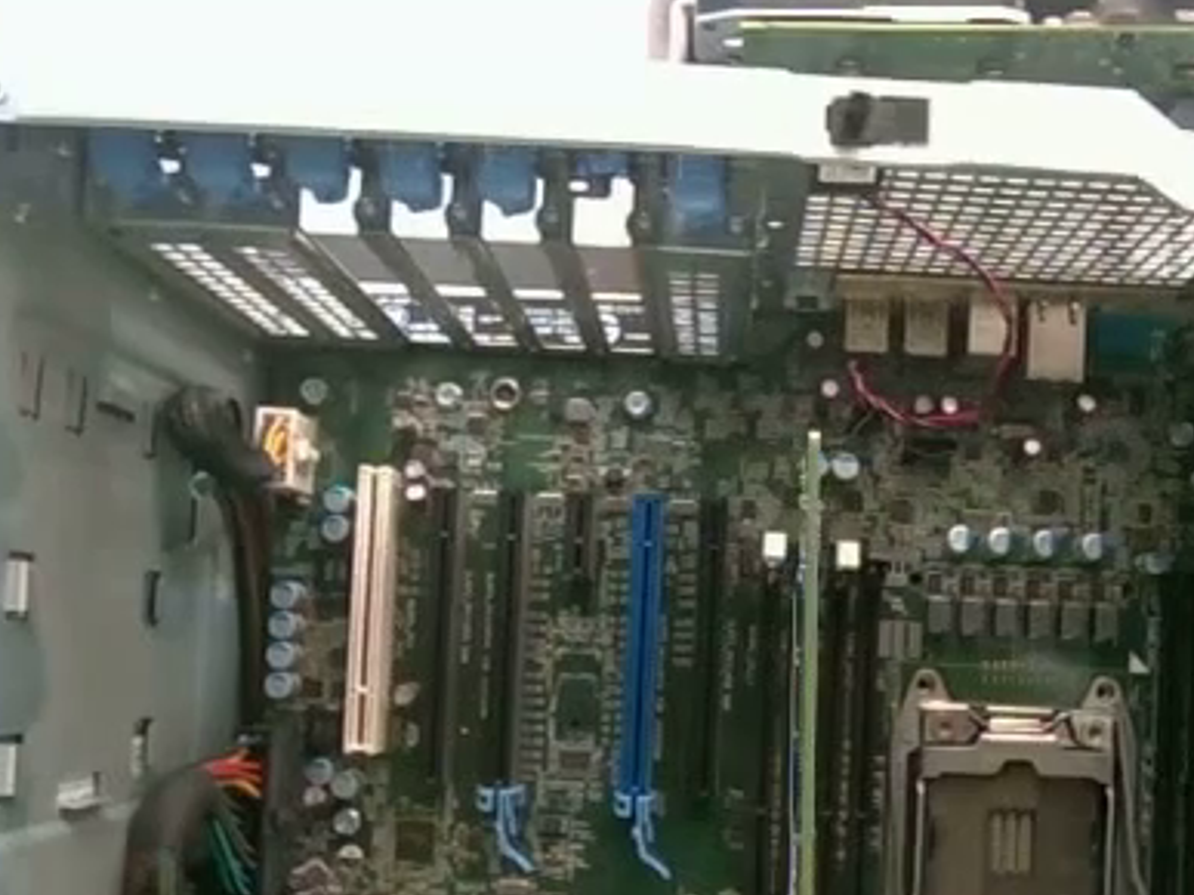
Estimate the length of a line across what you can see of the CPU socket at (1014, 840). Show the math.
Actual span ≈ 7.6 cm
Edge pixels: (886, 836), (1133, 845)
Span in the image = √((1133 − 886)² + (845 − 836)²) = 247 px
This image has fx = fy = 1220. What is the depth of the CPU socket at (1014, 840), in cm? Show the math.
Depth = focal length × actual span ÷ span in the image = 1220 × 7.6 ÷ 247 = 37.5 cm
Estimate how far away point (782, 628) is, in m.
0.373
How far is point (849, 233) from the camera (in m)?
0.314
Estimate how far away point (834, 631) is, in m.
0.373
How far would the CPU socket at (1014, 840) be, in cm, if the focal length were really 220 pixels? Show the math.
Depth = focal length × actual span ÷ span in the image = 220 × 7.6 ÷ 247 = 6.8 cm
